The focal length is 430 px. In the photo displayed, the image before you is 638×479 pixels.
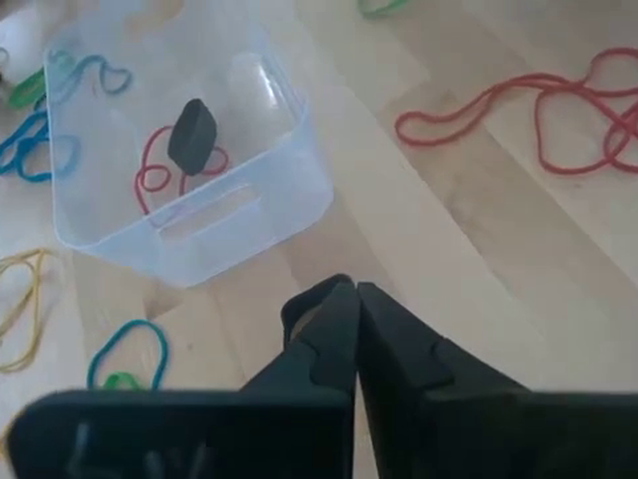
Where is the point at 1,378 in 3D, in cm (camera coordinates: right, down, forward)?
(-20.9, 9.1, 27.8)

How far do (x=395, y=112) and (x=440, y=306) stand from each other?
0.436ft

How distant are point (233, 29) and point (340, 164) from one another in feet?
0.555

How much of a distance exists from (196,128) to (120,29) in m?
0.094

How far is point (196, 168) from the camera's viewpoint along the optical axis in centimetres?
29.9

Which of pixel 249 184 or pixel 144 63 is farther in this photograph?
pixel 144 63

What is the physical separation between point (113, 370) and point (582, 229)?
0.272 m

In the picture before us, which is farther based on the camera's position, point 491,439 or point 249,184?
point 249,184

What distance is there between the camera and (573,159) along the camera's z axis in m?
0.233

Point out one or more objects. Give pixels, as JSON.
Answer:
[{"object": "red band", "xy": [165, 174]}]

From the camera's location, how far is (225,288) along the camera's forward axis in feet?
0.852

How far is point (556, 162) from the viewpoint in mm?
234

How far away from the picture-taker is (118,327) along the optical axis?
269 millimetres

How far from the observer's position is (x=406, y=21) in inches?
12.38

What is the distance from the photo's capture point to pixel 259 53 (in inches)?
13.62

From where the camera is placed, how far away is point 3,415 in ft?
0.872

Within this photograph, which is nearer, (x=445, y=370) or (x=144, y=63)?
(x=445, y=370)

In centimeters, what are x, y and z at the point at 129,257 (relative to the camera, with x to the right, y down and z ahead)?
(-9.5, 0.9, 21.4)
